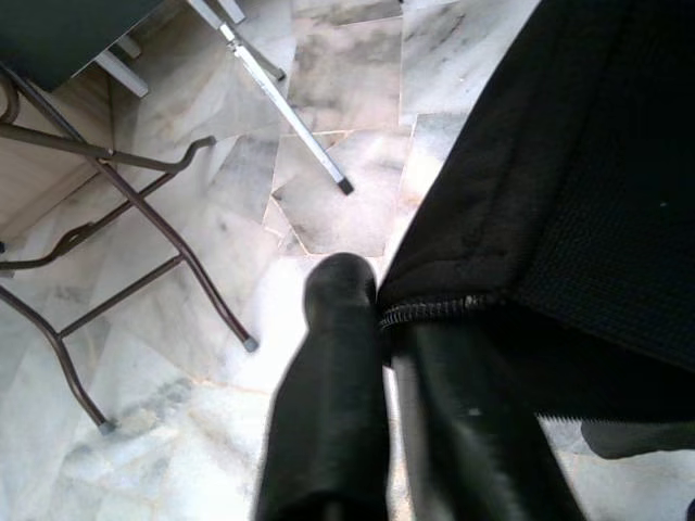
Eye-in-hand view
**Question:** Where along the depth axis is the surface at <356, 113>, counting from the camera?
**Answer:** About 100.7 cm.

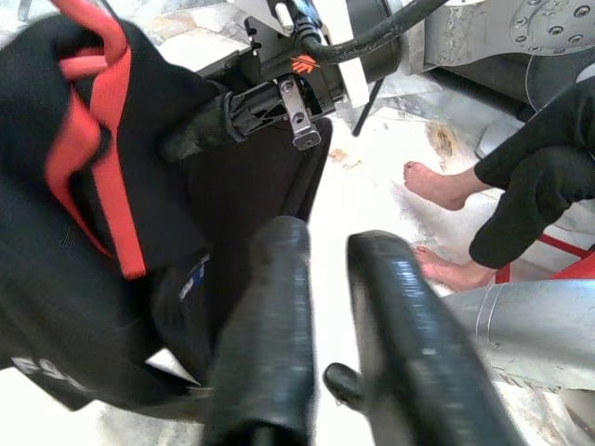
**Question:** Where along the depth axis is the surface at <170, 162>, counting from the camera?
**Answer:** About 20.2 cm.

